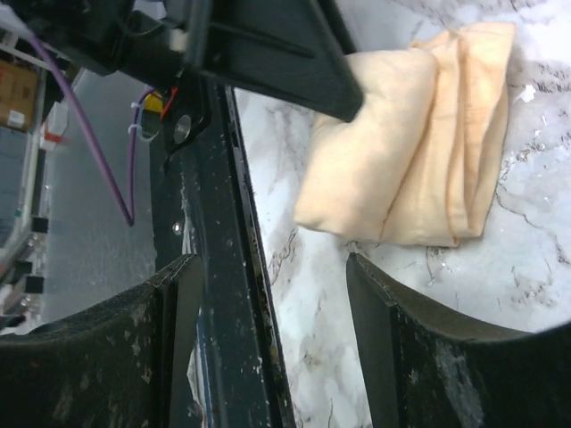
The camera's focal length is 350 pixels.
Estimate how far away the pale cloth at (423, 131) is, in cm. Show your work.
Physical size: about 8.8 cm
Endpoints: (315, 122), (503, 138)
Apparent size = sqrt((503 - 315)^2 + (138 - 122)^2) = 189 px
Depth = focal length * physical size / apparent size = 350 * 8.8 / 189 = 16.3 cm
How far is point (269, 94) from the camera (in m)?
0.170
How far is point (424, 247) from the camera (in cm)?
17.3
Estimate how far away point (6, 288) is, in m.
0.699
